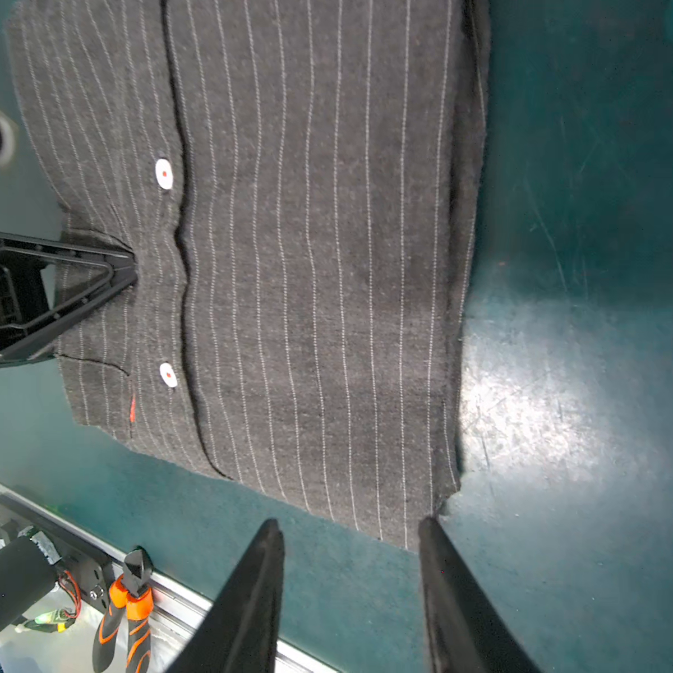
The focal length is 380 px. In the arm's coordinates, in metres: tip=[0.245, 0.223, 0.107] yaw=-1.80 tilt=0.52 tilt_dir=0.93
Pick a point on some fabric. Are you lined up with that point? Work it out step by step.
Fabric: at (310, 110)
Where the gripper would land: (420, 404)
Gap right in the picture ≈ -0.045 m
Gap up in the picture ≈ 0.110 m
Picture right, in the arm's axes = (cos(yaw), sin(yaw)) = (cos(-1.80), sin(-1.80)) = (-0.227, -0.974)
Picture up, in the arm's axes = (-sin(yaw), cos(yaw)) = (0.974, -0.227)
Move = gap right × picture right + gap up × picture up = -0.045 × (-0.227, -0.974) + 0.110 × (0.974, -0.227) = (0.117, 0.019) m
Target = tip + move = (0.245, 0.223) + (0.117, 0.019) = (0.362, 0.242) m
Distance to move = √(0.117² + 0.019²) = 0.119 m
Lined up (within 0.02 m)? 0.119 ≥ 0.02, so no
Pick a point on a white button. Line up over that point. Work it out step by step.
White button: at (164, 174)
Where the gripper would land: (420, 404)
Gap right in the picture ≈ -0.119 m
Gap up in the picture ≈ 0.090 m
Picture right, in the arm's axes = (cos(yaw), sin(yaw)) = (cos(-1.80), sin(-1.80)) = (-0.227, -0.974)
Picture up, in the arm's axes = (-sin(yaw), cos(yaw)) = (0.974, -0.227)
Move = gap right × picture right + gap up × picture up = -0.119 × (-0.227, -0.974) + 0.090 × (0.974, -0.227) = (0.115, 0.095) m
Target = tip + move = (0.245, 0.223) + (0.115, 0.095) = (0.360, 0.318) m
Distance to move = √(0.115² + 0.095²) = 0.149 m
Lined up before the move (within 0.02 m)? 0.149 ≥ 0.02, so no
